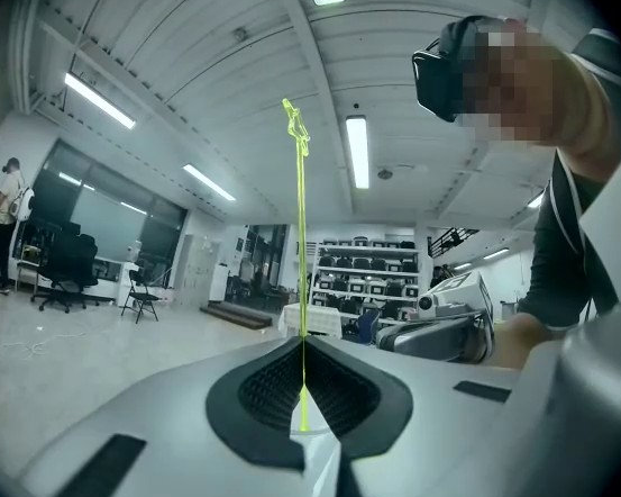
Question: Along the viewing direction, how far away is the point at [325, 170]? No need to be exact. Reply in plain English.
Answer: The camera's distance to the point at [325, 170] comes out to 2.7 metres.

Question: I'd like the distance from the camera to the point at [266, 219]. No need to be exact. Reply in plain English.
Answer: The camera's distance to the point at [266, 219] comes out to 4.5 metres.

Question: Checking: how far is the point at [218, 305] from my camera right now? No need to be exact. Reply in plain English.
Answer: The distance between the lens and the point at [218, 305] is 4.1 metres.

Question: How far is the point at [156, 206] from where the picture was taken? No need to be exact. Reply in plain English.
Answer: In camera coordinates, the point at [156, 206] has a depth of 3.2 metres.

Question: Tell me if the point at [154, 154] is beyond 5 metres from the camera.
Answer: no

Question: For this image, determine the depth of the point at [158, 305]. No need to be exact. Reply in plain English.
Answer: The estimated depth of the point at [158, 305] from the camera is 2.8 metres.

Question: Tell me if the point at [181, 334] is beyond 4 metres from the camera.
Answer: no

